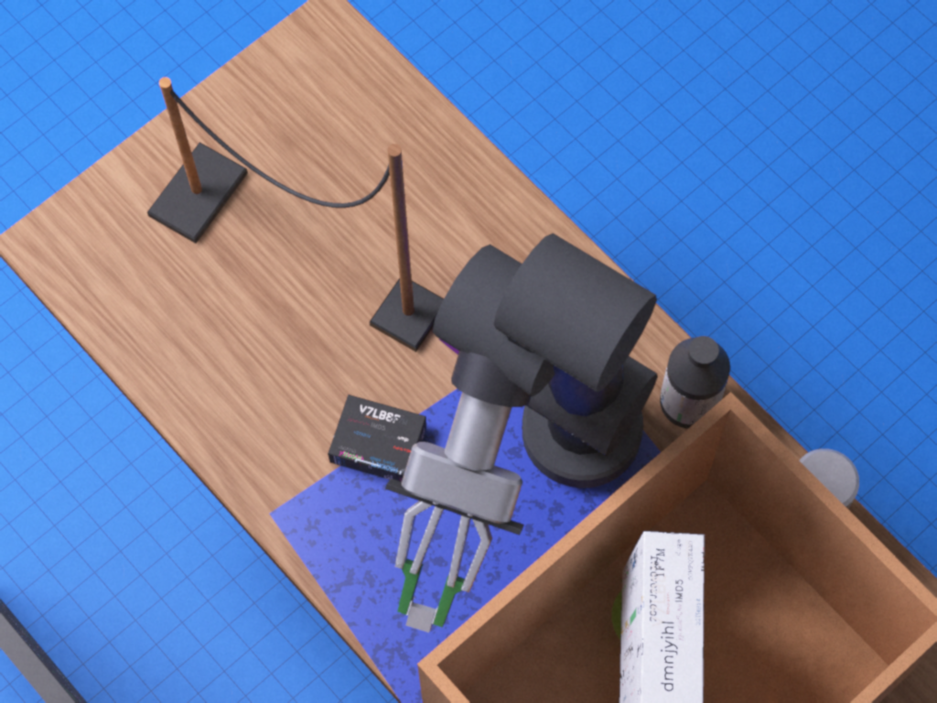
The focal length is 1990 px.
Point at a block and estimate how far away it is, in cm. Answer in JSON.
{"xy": [420, 617], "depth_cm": 188.7}
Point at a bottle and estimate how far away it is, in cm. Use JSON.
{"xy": [694, 380], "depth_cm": 203.5}
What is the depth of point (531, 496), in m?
2.113
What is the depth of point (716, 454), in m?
2.035
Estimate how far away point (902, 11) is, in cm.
329.6
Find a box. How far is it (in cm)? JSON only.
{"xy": [375, 438], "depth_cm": 210.5}
